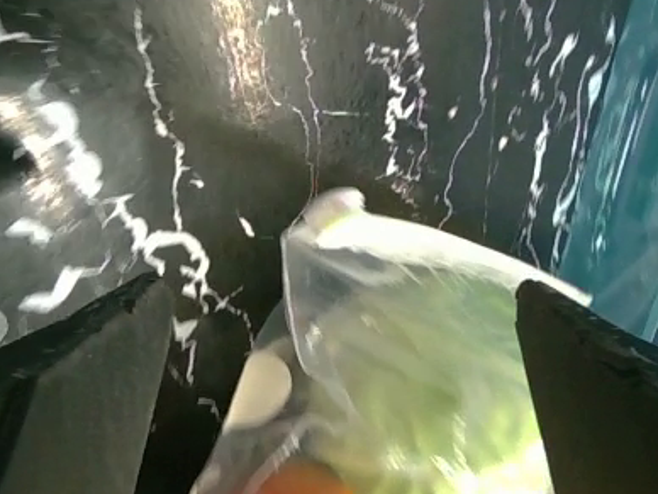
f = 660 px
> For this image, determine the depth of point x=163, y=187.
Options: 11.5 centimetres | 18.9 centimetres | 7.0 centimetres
18.9 centimetres
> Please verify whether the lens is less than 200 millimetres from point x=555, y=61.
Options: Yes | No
No
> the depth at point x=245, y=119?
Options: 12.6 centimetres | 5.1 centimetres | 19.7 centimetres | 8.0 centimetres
19.7 centimetres
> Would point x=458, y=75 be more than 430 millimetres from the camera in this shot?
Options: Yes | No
No
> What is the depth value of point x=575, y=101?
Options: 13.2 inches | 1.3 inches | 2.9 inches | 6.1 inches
13.2 inches
